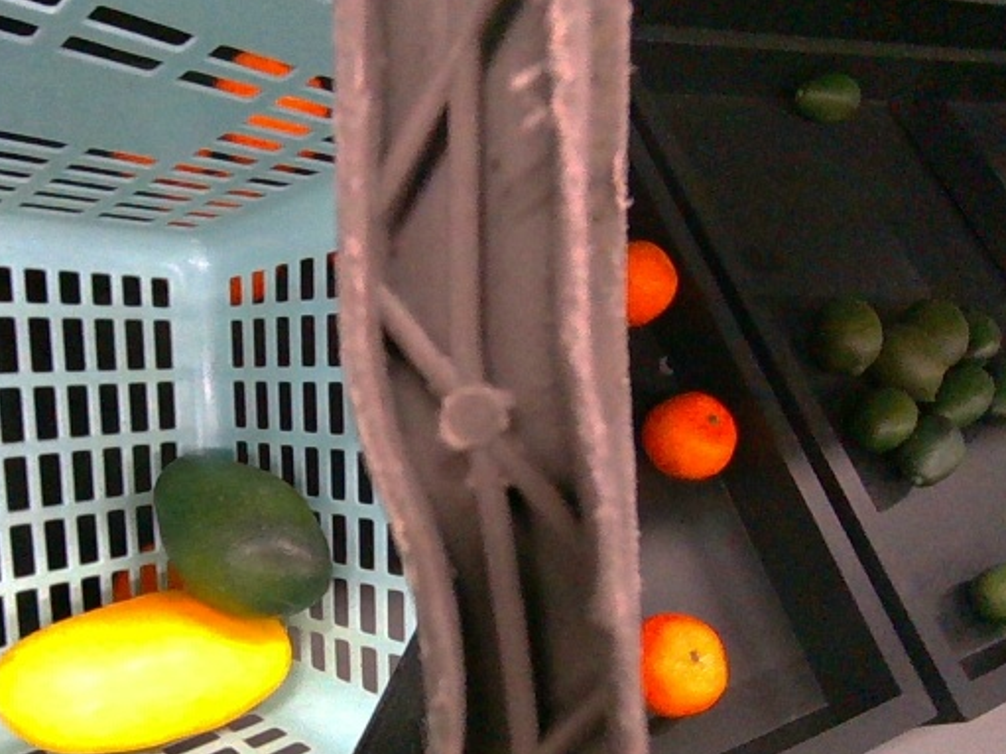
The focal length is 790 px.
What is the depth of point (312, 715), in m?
0.306
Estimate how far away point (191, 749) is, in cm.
29.2
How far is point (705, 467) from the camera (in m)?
0.638
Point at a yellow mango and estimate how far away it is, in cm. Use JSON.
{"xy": [158, 668], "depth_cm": 28.7}
